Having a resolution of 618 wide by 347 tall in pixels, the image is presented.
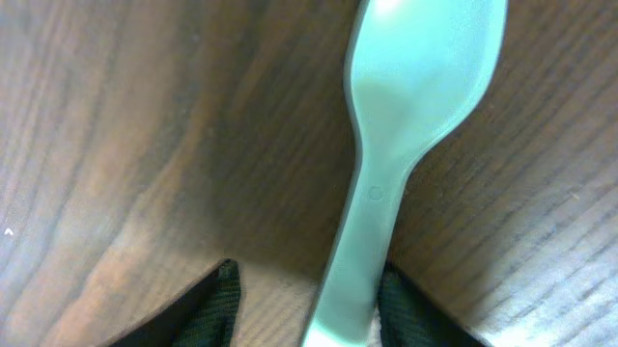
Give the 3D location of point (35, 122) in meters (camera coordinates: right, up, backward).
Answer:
(-0.118, 0.021, -0.135)

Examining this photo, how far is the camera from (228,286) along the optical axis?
0.282ft

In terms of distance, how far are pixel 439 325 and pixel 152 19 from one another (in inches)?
4.82

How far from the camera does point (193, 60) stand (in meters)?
0.104

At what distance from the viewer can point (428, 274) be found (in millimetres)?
92

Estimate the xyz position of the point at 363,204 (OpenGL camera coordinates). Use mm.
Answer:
(16, -9, -90)

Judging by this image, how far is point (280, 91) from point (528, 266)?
8.5cm

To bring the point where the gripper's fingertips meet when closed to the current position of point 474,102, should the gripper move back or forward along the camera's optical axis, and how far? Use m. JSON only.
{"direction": "back", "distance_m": 0.017}

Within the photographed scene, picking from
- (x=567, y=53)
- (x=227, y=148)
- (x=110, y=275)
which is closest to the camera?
(x=567, y=53)

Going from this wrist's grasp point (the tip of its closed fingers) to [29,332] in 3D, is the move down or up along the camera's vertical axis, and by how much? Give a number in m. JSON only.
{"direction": "down", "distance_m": 0.051}

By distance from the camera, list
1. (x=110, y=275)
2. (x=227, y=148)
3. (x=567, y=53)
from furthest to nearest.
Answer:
(x=110, y=275) > (x=227, y=148) > (x=567, y=53)

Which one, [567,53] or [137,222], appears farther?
[137,222]

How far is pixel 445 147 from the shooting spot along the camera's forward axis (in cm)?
8.4

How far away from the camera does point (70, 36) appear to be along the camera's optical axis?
0.391 ft

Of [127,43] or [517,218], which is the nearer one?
[517,218]

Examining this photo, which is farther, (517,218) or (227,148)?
(227,148)

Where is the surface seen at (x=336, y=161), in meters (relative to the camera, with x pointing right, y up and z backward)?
(0.009, 0.003, -0.094)

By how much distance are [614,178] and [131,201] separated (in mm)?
152

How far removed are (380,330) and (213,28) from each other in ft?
0.348

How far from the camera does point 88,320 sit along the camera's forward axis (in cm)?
14.8

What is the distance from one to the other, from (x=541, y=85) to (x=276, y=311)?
10.4cm

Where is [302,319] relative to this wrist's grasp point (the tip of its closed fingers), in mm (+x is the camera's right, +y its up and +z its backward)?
(-1, -17, -14)

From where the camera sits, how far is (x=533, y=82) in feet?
0.246

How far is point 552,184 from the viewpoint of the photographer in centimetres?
7.7

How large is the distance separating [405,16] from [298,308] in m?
0.096

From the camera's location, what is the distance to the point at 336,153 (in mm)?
94

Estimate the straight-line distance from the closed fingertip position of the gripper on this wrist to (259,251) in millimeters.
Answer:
23
